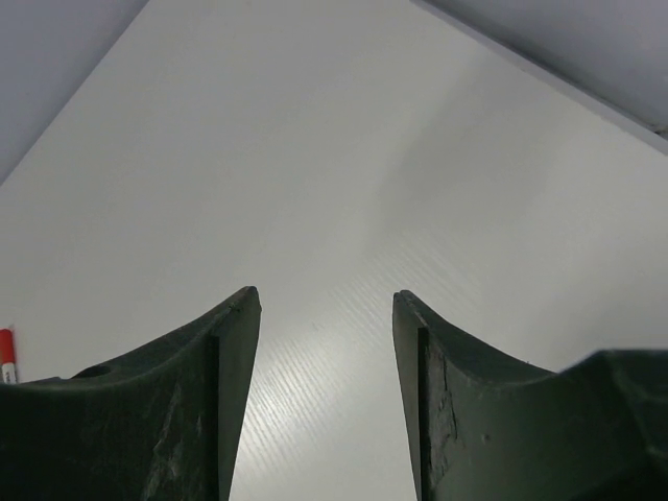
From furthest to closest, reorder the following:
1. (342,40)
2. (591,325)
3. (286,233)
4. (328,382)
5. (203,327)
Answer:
(342,40) > (286,233) > (328,382) > (591,325) > (203,327)

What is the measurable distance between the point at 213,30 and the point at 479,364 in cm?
47.9

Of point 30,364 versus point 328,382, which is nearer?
point 328,382

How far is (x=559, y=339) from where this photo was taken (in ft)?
0.81

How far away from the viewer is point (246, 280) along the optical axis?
350mm

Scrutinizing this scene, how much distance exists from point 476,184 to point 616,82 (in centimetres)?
12.6

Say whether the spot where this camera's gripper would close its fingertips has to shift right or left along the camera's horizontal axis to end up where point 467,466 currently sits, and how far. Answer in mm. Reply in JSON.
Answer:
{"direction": "right", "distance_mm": 24}

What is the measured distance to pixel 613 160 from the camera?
26.0cm

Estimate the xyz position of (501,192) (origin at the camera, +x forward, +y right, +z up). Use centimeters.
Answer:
(28.2, 11.0, 3.8)

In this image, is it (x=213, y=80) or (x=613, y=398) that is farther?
(x=213, y=80)

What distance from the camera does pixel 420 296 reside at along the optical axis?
28.8cm

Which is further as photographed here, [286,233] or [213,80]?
[213,80]

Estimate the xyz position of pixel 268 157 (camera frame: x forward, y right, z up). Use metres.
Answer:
(0.372, -0.066, 0.082)

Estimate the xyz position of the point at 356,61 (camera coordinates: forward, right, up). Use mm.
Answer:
(357, 13, 163)

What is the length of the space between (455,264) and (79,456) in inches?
10.06

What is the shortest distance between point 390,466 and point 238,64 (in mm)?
387

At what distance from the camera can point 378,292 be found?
30.1 cm

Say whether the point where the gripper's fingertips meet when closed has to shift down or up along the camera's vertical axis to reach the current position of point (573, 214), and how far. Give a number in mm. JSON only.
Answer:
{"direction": "up", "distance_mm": 38}

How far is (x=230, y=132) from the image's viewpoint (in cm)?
39.8

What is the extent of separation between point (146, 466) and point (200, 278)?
1.044 feet

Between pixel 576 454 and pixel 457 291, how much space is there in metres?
0.25

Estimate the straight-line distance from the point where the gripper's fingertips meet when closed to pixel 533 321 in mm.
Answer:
166

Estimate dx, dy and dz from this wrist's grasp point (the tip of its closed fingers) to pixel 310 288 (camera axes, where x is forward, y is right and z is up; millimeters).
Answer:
(175, -22, -15)

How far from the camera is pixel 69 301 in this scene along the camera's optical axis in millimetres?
437

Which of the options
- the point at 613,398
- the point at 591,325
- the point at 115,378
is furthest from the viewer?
the point at 591,325

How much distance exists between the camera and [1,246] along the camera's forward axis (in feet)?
1.68

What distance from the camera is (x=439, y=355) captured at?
84 mm
